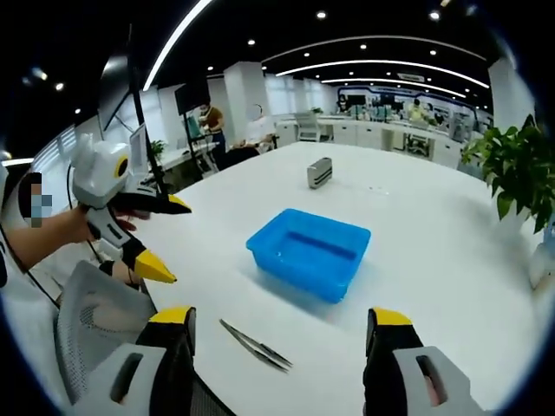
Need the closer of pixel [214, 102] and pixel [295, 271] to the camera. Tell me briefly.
It's pixel [295, 271].
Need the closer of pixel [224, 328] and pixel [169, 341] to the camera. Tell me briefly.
It's pixel [169, 341].
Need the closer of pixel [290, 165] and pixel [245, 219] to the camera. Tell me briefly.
It's pixel [245, 219].
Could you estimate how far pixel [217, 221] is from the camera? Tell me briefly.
Approximately 46.1 cm.
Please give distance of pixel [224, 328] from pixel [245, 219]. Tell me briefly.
roughly 27.7 cm
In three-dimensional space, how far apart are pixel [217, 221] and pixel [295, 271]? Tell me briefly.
Straight line: 29.3 cm.
